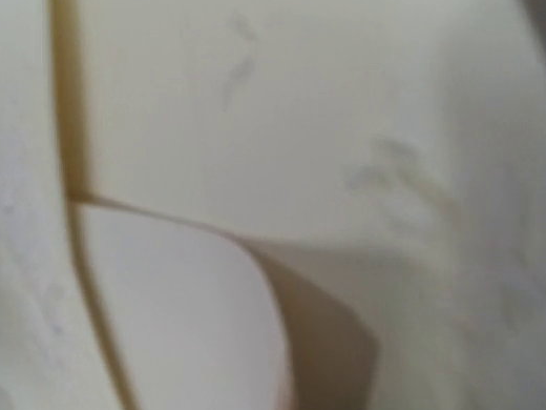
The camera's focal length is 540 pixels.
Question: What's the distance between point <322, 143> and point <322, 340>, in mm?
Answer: 29 mm

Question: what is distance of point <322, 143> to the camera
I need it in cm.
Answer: 7.0 cm

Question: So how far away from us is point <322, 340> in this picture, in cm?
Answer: 7.7 cm

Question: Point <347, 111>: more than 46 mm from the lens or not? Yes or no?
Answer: yes

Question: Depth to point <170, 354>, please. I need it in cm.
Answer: 9.7 cm

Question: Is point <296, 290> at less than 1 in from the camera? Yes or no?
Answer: no

